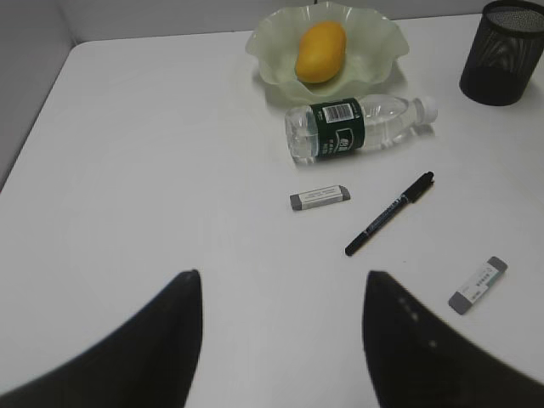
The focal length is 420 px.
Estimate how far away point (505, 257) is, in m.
0.395
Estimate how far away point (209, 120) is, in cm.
54.7
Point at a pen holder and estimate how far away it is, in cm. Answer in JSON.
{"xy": [503, 53], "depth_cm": 49.1}
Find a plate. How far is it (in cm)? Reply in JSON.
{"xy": [273, 56], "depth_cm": 60.5}
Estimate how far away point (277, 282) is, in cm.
38.9
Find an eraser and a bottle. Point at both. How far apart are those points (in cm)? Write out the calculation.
Eraser: at (319, 197), depth: about 44.1 cm
Bottle: at (357, 127), depth: about 45.8 cm
Offset in the image plane: about 8.8 cm
Depth offset = 45.8 - 44.1 = 1.7 cm
Distance = sqrt(offset in the image plane^2 + depth offset^2) = sqrt(8.8^2 + 1.7^2) = 9.0 cm
